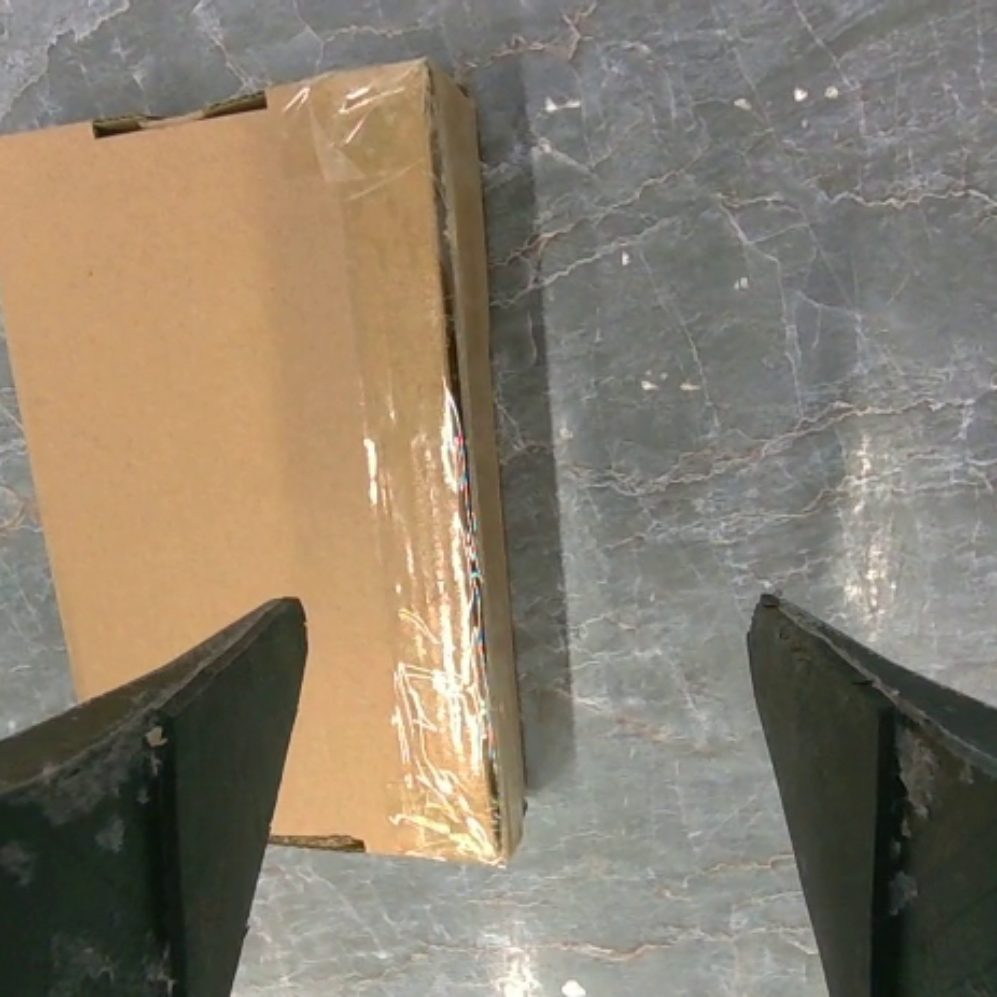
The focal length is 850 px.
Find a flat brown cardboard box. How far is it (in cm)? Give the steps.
Location: (197, 388)
Endpoints: (219, 106), (329, 847)
Apparent size = sqrt((329 - 219)**2 + (847 - 106)**2) = 749 px
Real size ~ 19.5 cm
Depth = focal length * real size / apparent size = 850 * 19.5 / 749 = 22.1 cm
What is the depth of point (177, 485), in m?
0.225
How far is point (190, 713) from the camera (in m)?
0.101
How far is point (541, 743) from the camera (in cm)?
25.3
